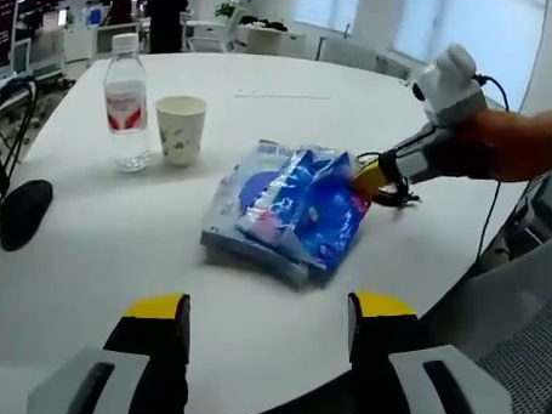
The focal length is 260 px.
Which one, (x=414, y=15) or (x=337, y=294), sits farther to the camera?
(x=414, y=15)

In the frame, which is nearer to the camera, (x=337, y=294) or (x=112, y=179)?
(x=337, y=294)

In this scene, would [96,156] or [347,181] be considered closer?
[347,181]

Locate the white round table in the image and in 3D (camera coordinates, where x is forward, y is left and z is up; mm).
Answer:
[238, 356], at (171, 28, -115)

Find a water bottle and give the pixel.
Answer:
(126, 103)

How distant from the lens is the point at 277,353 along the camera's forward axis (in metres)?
0.178

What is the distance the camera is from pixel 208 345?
0.172 meters

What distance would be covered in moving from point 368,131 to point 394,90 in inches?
30.05

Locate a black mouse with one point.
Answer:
(23, 214)

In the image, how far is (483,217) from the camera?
37.3 cm

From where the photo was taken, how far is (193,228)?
0.834ft

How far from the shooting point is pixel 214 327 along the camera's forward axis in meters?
0.185

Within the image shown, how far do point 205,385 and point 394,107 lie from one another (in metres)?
0.929

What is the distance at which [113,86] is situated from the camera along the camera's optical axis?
0.715 feet

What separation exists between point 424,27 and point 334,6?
1.597 metres

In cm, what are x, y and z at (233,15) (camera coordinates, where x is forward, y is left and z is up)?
(185.4, 38.6, 175.3)

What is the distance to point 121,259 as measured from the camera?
8.15 inches

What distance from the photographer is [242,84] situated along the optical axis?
64.1cm

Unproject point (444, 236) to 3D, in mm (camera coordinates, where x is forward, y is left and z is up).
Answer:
(316, -247, -48)

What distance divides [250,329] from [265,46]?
3.627m

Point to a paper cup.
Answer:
(180,128)
